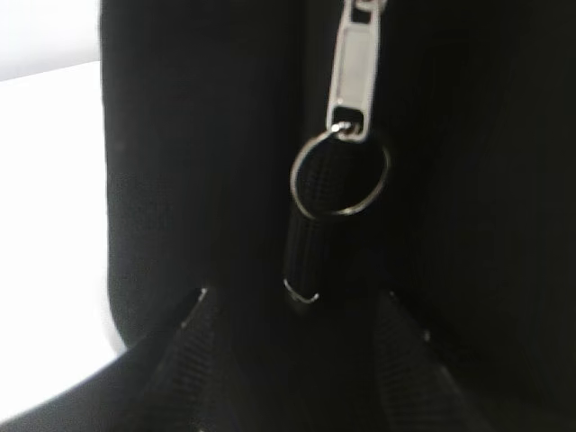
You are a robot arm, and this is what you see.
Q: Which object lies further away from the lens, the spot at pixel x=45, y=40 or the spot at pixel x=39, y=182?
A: The spot at pixel x=45, y=40
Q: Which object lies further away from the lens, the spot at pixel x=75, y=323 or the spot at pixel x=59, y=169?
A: The spot at pixel x=59, y=169
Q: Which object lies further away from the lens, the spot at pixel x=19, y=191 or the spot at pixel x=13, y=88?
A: The spot at pixel x=13, y=88
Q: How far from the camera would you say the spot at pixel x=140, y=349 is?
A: Approx. 3.4 inches
